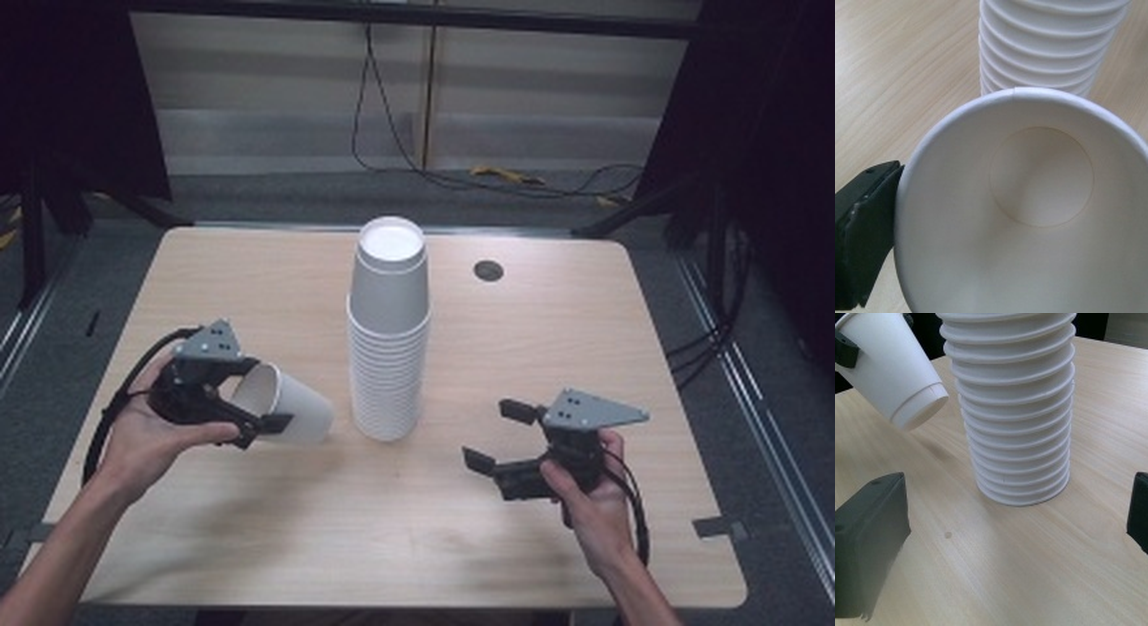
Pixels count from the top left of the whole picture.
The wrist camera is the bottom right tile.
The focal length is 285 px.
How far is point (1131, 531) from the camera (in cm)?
9.7
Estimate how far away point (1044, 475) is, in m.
0.22
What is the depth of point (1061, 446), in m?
0.22
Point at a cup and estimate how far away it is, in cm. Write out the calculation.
Location: (893, 372)
Endpoints: (862, 394), (914, 336)
Span in the image = sqrt((914 - 862)^2 + (394 - 336)^2) = 78 px
Physical span ≈ 7.0 cm
Depth = focal length * physical span / span in the image = 285 * 7.0 / 78 = 25.6 cm
